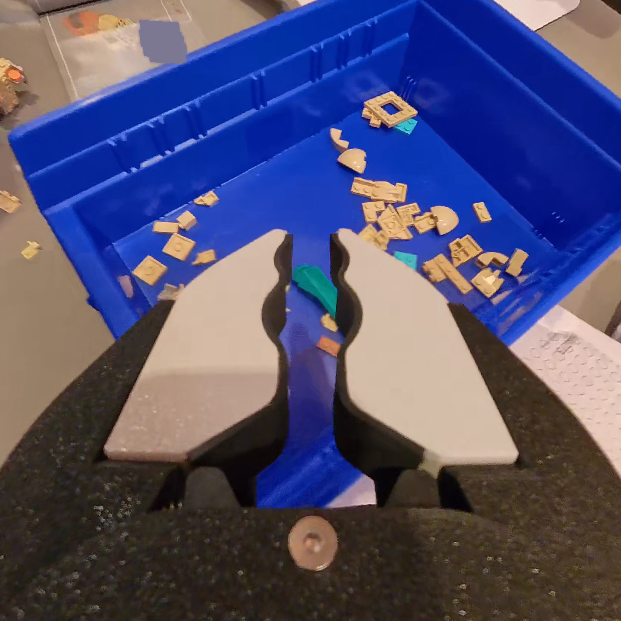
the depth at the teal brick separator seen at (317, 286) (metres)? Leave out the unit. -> 0.261
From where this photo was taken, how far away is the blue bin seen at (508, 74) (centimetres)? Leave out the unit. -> 24.7
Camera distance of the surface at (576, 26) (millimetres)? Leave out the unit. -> 375
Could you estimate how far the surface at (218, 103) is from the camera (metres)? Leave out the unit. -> 0.234
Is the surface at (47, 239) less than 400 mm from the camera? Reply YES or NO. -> YES
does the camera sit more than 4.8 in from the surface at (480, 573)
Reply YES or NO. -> NO
